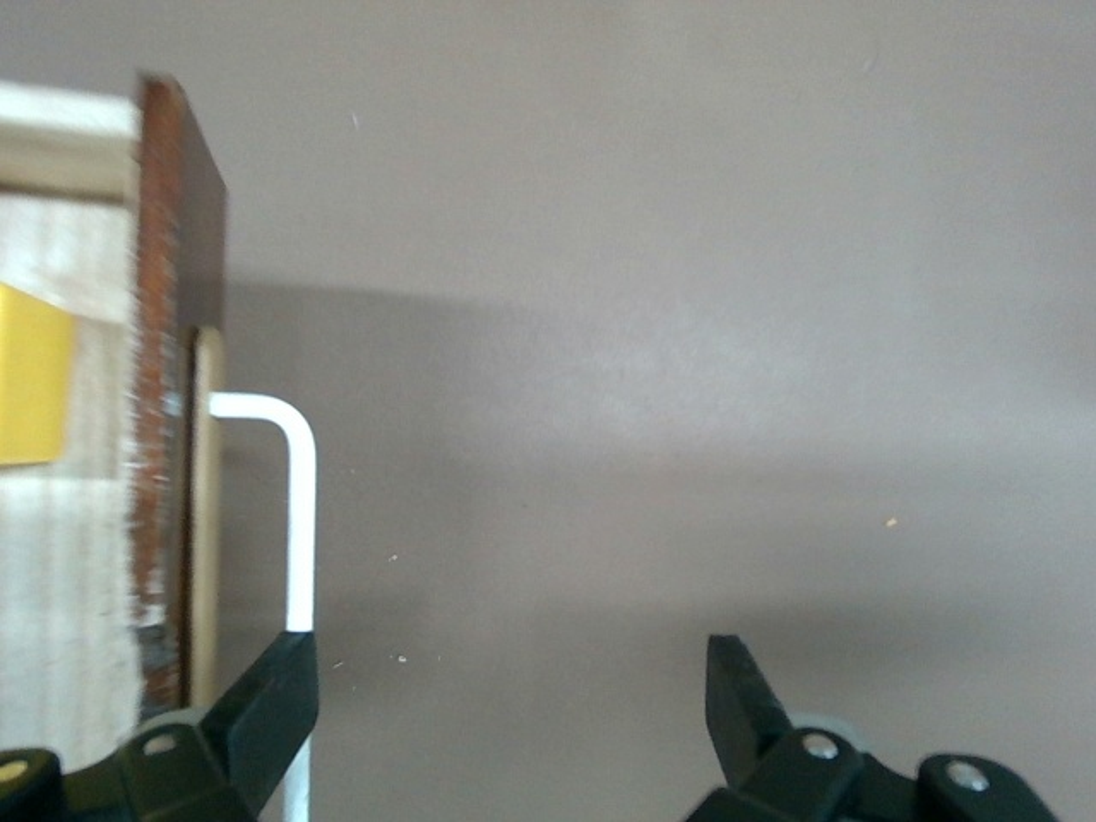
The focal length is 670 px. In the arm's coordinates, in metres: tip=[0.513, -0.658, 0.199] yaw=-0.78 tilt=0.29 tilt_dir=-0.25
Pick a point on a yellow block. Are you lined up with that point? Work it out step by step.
Yellow block: at (36, 329)
Going straight down, the gripper lands at: (443, 553)
Offset right in the picture ≈ -0.131 m
Offset up in the picture ≈ 0.093 m
Picture right, in the arm's axes = (cos(yaw), sin(yaw)) = (cos(-0.78), sin(-0.78)) = (0.711, -0.703)
Picture up, in the arm's axes = (-sin(yaw), cos(yaw)) = (0.703, 0.711)
Move = offset right × picture right + offset up × picture up = -0.131 × (0.711, -0.703) + 0.093 × (0.703, 0.711) = (-0.028, 0.158) m
Target = tip + move = (0.513, -0.658) + (-0.028, 0.158) = (0.485, -0.500) m
Length of the move = √((-0.028)² + 0.158²) = 0.160 m
Lined up (within 0.02 m)? 0.160 ≥ 0.02, so no
